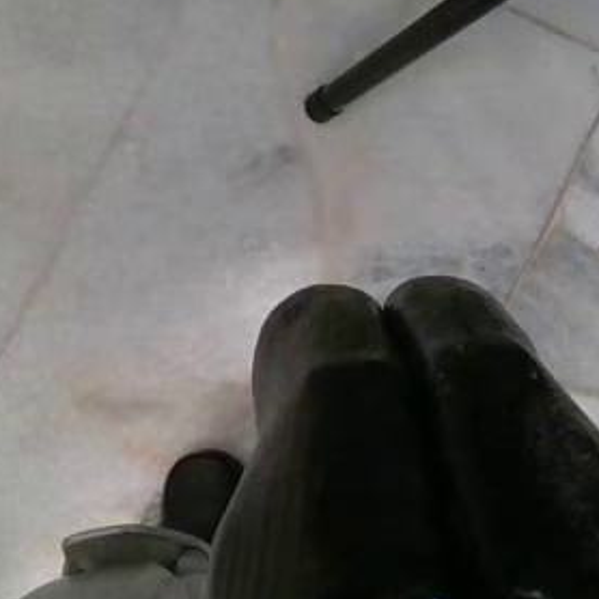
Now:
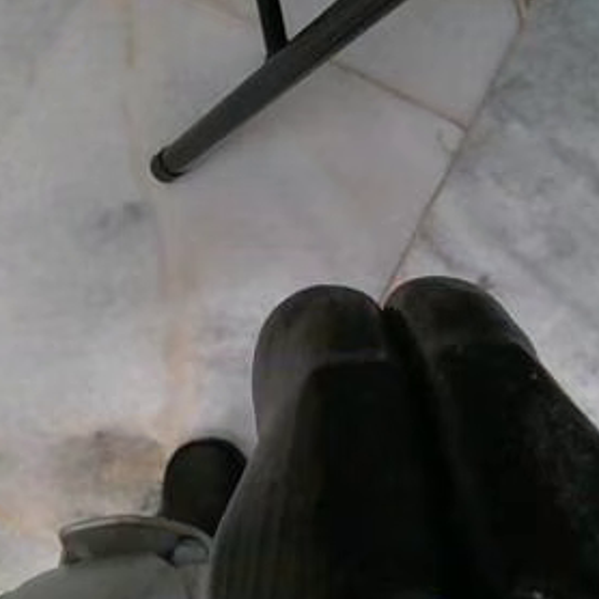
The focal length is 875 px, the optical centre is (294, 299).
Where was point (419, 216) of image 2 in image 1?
[575, 152]
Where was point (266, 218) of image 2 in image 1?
[420, 157]
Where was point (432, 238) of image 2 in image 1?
[590, 173]
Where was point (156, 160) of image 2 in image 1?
[311, 100]
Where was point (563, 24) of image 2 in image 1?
out of view
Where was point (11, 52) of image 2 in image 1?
out of view
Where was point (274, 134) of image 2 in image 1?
[426, 72]
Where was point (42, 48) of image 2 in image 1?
out of view
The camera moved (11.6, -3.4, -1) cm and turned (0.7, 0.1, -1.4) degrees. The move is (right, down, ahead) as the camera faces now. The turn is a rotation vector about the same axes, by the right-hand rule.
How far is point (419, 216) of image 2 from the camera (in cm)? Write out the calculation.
Same point in image 1: (575, 152)
Lens distortion: small
Without the rotation = (575, 152) rotated by (-0.7, -0.1, 1.4) degrees = (576, 170)
Disparity in x = 576 − 419 = 157 px
Pixels from centre = 576 − 294 = 282 px
Depth = (focal length × move right − pixels from centre × move ahead) / disparity = (875 × 11.6 − 282 × (-1)) / 157 = (10150 − (-282)) / 157 = 10432 / 157 = 66.4 cm
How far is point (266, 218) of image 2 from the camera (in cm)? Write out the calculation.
Same point in image 1: (420, 157)
Lens distortion: small
Without the rotation = (420, 157) rotated by (-0.7, -0.1, 1.4) degrees = (421, 171)
Disparity in x = 421 − 266 = 155 px
Pixels from centre = 421 − 294 = 127 px
Depth = (focal length × move right − pixels from centre × move ahead) / disparity = (875 × 11.6 − 127 × (-1)) / 155 = (10150 − (-127)) / 155 = 10277 / 155 = 66.3 cm
